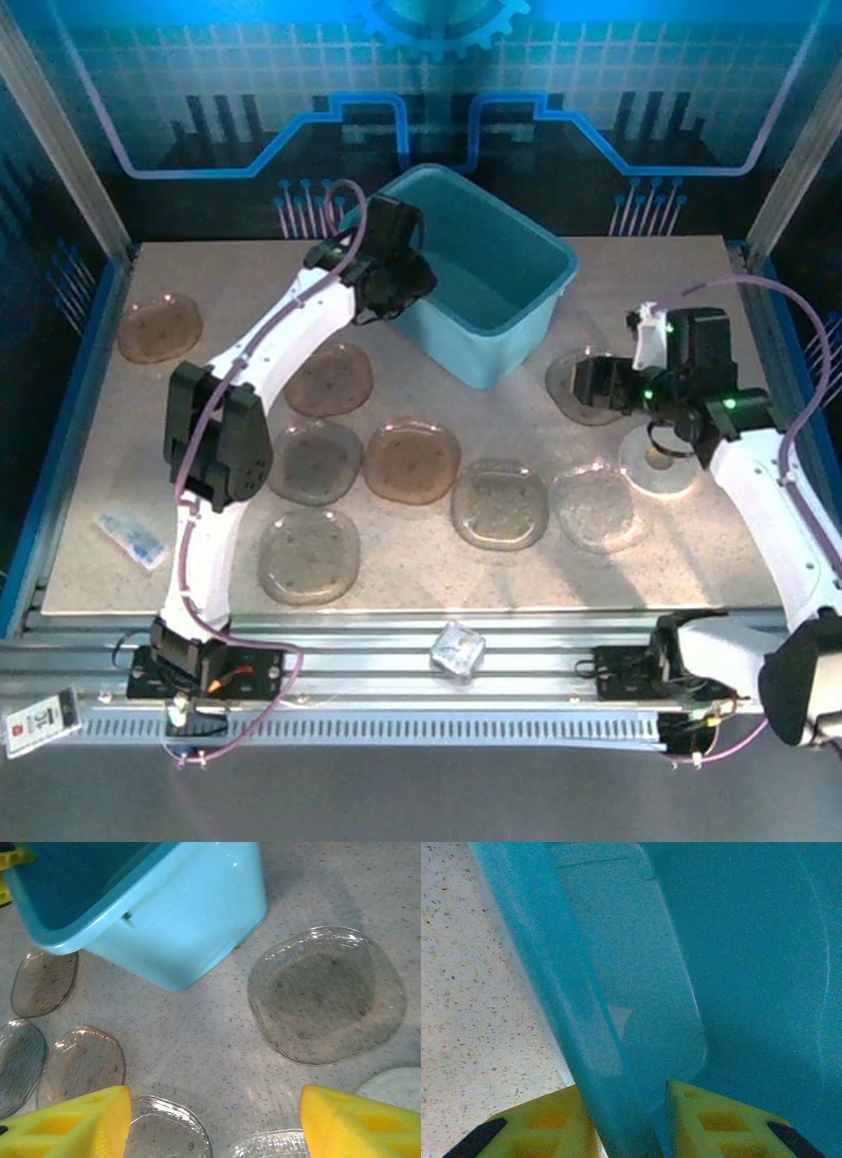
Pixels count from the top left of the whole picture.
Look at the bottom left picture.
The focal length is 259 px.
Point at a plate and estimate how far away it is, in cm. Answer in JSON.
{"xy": [325, 995], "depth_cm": 28.1}
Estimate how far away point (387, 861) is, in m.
0.302
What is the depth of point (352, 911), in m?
0.298
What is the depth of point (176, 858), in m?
0.173
